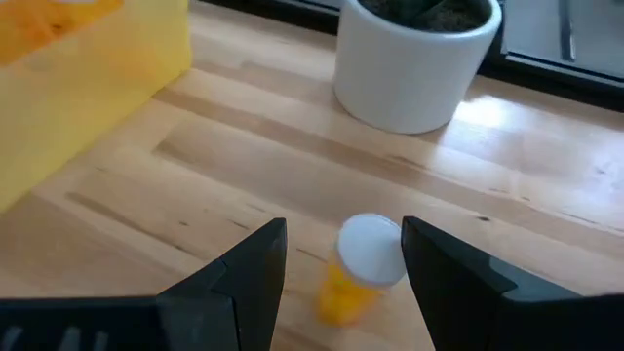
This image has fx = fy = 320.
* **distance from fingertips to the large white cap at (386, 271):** 0.7 in.
